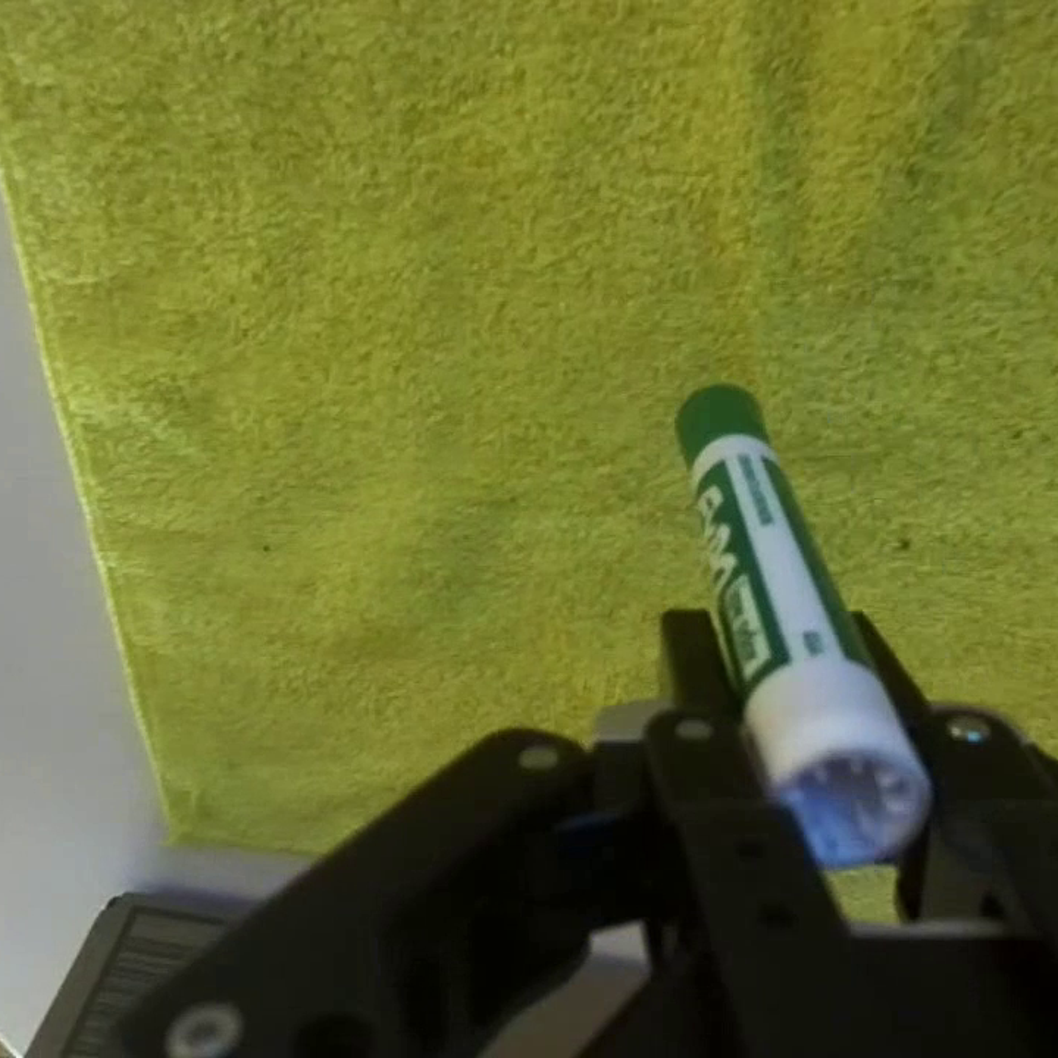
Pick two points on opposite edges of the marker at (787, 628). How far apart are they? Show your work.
Physical size ≈ 1.7 cm
Opposite edges: (729, 656), (841, 604)
Size in pixels = √((841 - 729)² + (656 - 604)²) = 123 px
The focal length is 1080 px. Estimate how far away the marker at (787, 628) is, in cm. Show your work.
Depth = focal length × physical size / size in pixels = 1080 × 1.7 / 123 = 14.9 cm
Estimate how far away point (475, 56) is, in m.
0.22
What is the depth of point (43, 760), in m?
0.37
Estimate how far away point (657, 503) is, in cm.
28.9
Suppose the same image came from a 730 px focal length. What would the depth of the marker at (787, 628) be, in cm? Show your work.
Depth = focal length × physical size / size in pixels = 730 × 1.7 / 123 = 10.1 cm
